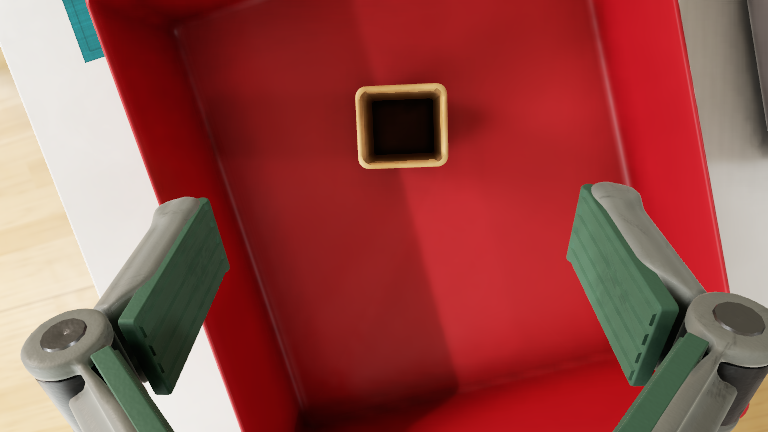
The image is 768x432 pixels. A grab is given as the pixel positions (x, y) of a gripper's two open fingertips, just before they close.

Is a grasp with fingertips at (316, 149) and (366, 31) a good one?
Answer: No

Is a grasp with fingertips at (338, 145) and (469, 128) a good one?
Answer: Yes

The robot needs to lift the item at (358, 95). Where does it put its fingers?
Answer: [[344, 128], [462, 125]]

